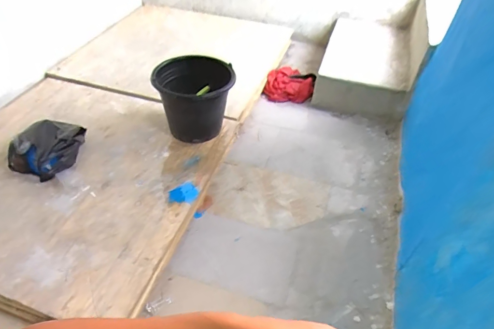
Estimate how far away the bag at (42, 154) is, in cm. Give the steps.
Endpoints: (9, 143), (83, 143)
Real size ≈ 30.2 cm
Size in pixels = 83 - 9 = 74 px
Focal length ≈ 360 px
Depth = focal length × real size / size in pixels = 360 × 30.2 / 74 = 146.9 cm
